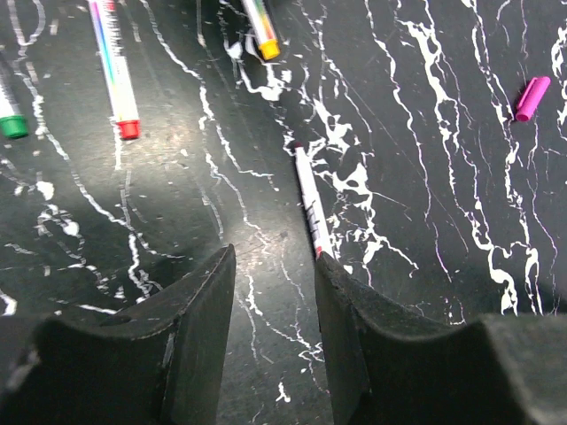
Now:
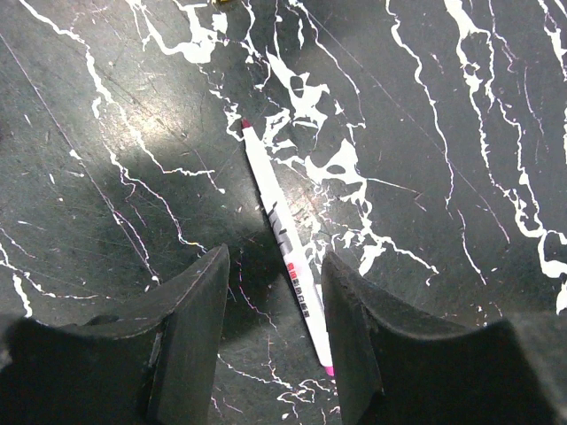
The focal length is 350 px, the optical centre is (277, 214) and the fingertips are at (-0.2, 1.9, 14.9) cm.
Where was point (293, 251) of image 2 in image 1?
[321, 238]
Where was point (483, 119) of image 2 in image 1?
[451, 159]
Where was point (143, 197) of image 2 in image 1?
[224, 188]
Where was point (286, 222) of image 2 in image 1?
[319, 216]
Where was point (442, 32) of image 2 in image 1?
[426, 97]
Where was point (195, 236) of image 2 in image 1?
[255, 220]
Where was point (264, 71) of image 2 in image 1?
[311, 110]
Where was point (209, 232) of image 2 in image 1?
[265, 218]
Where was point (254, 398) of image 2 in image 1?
[282, 353]
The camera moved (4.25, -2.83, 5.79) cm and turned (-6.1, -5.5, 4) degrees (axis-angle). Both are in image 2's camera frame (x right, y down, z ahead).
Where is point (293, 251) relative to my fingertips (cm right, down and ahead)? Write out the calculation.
Same point in image 1: (321, 238)
Lens distortion: small
Corrected for the turn = (321, 238) rotated by (6.1, 5.5, -4) degrees = (356, 196)
Shift in x = 356 − 293 = 63 px
Pixels from centre = 356 − 277 = 79 px
Depth = (focal length × move right − pixels from centre × move ahead) / shift = (350 × 4.25 − 79 × 5.79) / 63 = (1487.5 − 457.41) / 63 = 1030.09 / 63 = 16.4 cm
Right of the camera = (x − centre x) × depth / focal length = (293 − 277) × 16.4 / 350 = 0.7 cm
Down from the camera = (y − centre y) × depth / focal length = (251 − 214) × 16.4 / 350 = 1.7 cm
Offset = (right, down, depth) − fingertips = (0.7, 1.7, 16.4) − (-0.2, 1.9, 14.9) = (0.9, -0.2, 1.5) cm
Between the fingers? maybe
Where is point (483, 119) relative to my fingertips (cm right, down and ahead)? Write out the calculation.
Same point in image 1: (451, 159)
Lens distortion: small
Corrected for the turn = (451, 159) rotated by (6.1, 5.5, -4) degrees = (494, 101)
Shift in y = 101 − 119 = -18 px
Pixels from centre = 101 − 214 = -113 px
Depth = (focal length × move down − pixels from centre × move ahead) / shift = (350 × (-2.83) − (-113) × 5.79) / (-18) = (-990.5 − (-654.27)) / (-18) = -336.23 / (-18) = 18.7 cm
Right of the camera ≈ 11.2 cm
Down from the camera ≈ -5.1 cm
Offset = (right, down, depth) − fingertips = (11.2, -5.1, 18.7) − (-0.2, 1.9, 14.9) = (11.4, -7.0, 3.8) cm
Between the fingers? no
